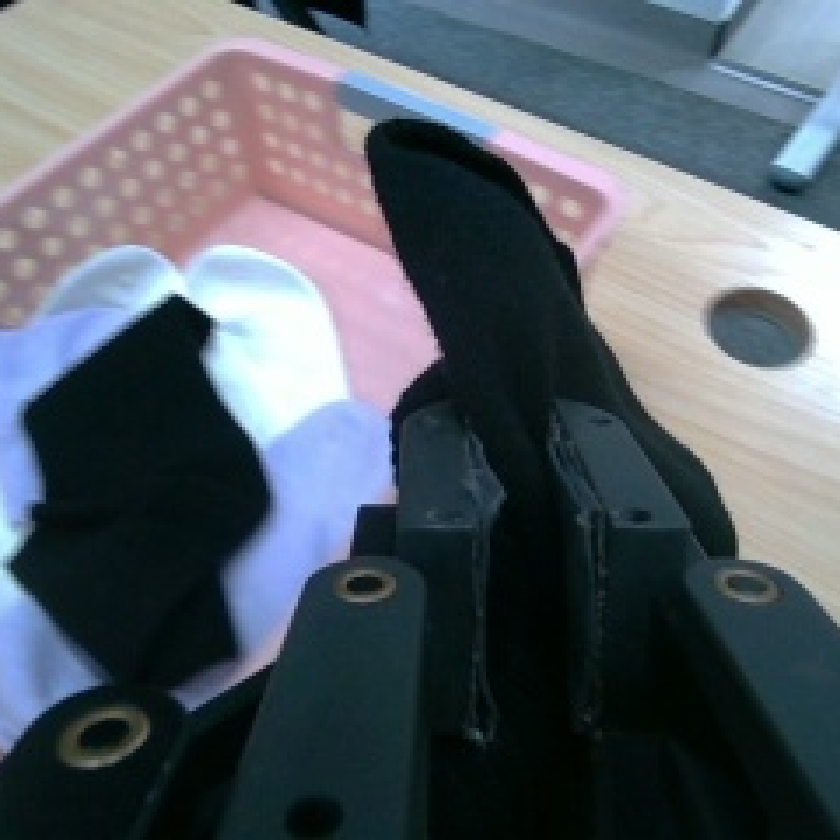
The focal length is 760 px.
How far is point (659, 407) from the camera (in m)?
0.333
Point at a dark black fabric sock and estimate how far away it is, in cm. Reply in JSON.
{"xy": [470, 246], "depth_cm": 10.1}
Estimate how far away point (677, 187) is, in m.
0.411
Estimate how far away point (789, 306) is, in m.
0.367
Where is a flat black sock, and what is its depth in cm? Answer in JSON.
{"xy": [134, 481], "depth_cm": 28.2}
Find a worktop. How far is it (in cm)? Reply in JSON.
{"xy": [761, 327], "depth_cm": 36.9}
